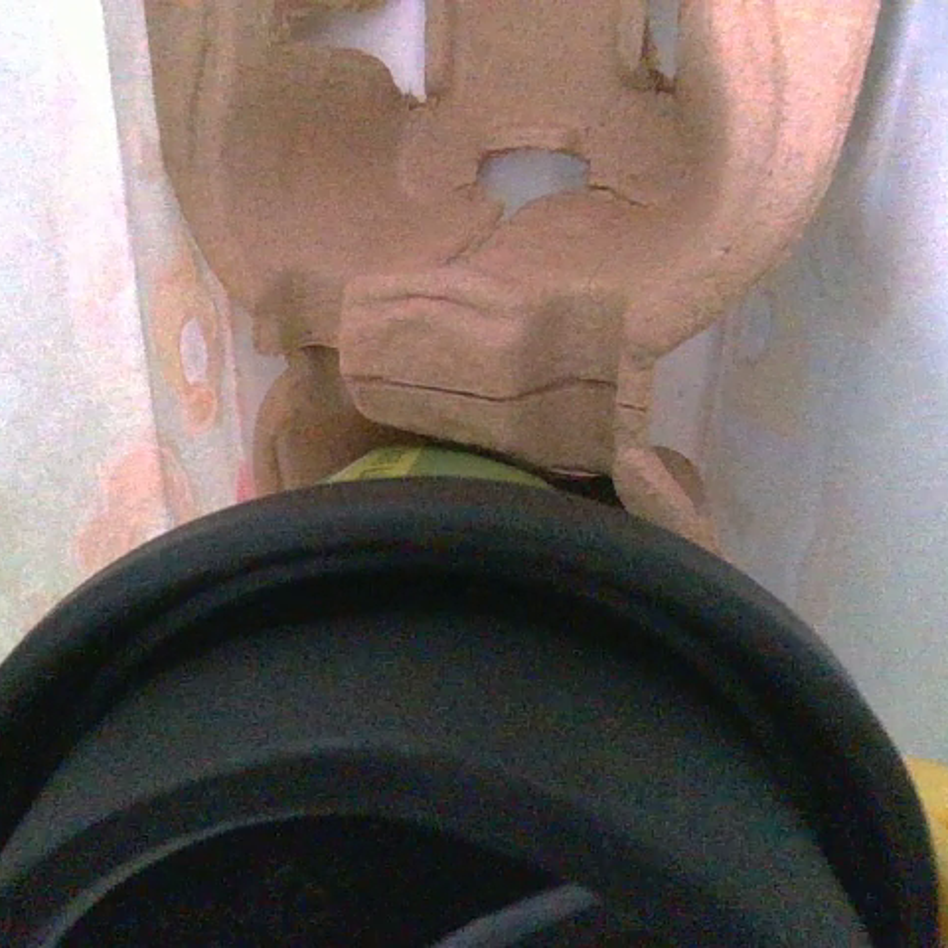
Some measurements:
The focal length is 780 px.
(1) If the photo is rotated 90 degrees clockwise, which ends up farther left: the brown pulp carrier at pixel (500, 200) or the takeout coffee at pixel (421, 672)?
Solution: The takeout coffee.
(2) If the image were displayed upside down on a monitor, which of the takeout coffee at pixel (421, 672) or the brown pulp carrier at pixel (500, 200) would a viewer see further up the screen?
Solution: The takeout coffee.
